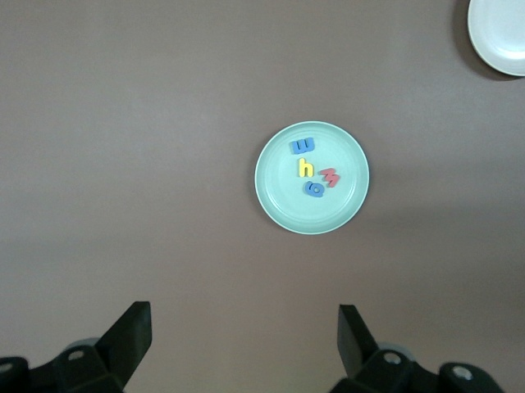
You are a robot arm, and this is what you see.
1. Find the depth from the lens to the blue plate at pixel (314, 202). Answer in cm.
approximately 58.4cm
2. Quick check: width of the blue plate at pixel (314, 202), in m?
approximately 0.198m
